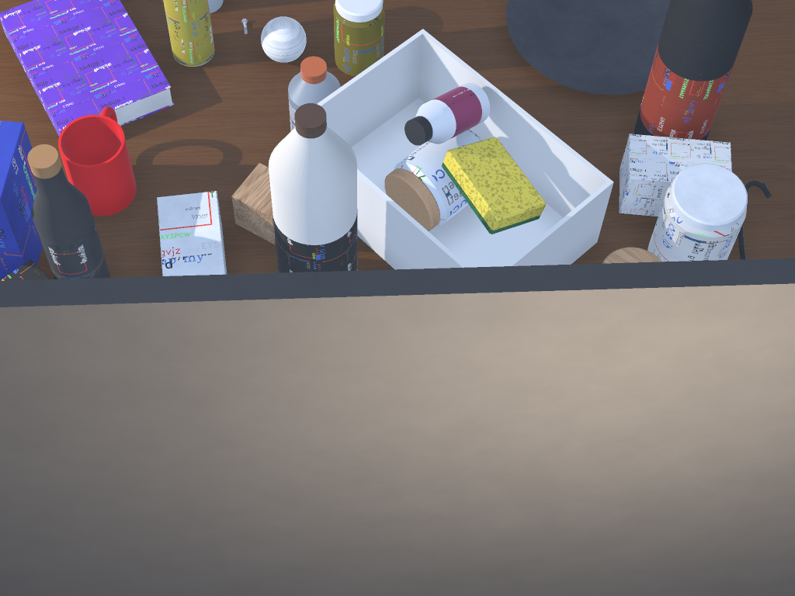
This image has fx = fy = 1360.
How far back from the lens is the book at <85, 60>? Report lengths in m. Number only.
1.7
For this photo, is the mug at <95, 147> or the bottle at <314, 197> closer to the camera?
bottle
What distance is there between the mug at <95, 147> and the bottle at <314, 197>? Report lengths in m. Number only.
0.4
Can you estimate how far the book at <85, 60> is from pixel <430, 121>? Report lengths in m. Number only.
0.5
Estimate how far from the lens pixel <529, 63> is. Report lengths in m. Number only.
1.7
I'd like to know which is nearer the camera: pixel <430, 121> or pixel <785, 80>.
pixel <430, 121>
